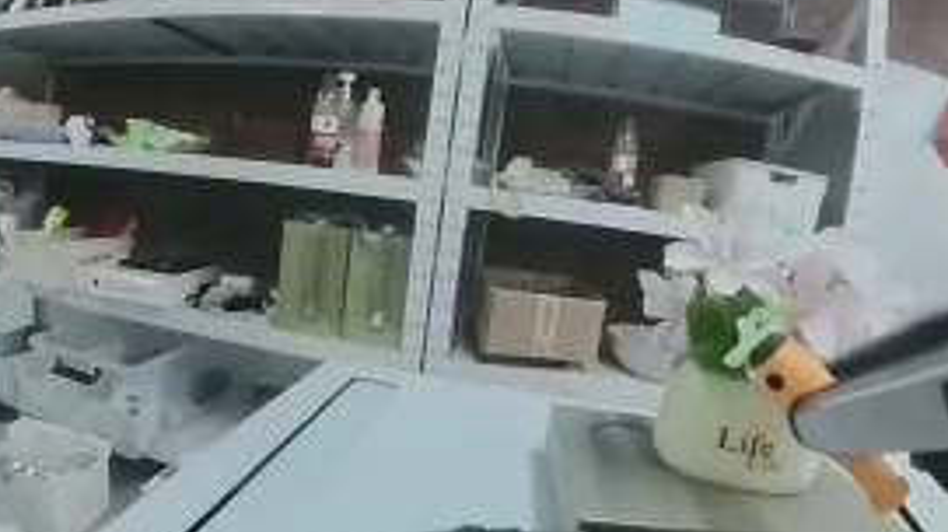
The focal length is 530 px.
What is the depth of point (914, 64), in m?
1.579
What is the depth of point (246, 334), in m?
1.300
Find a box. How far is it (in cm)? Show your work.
Position in the image: (526, 313)
Edges: (481, 310), (599, 326)
Span in pixels = √((599 - 481)² + (326 - 310)²) = 119 px
Real span ≈ 29.2 cm
Depth = focal length · real span / span in pixels = 530 · 29.2 / 119 = 130.1 cm
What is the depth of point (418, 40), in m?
1.364
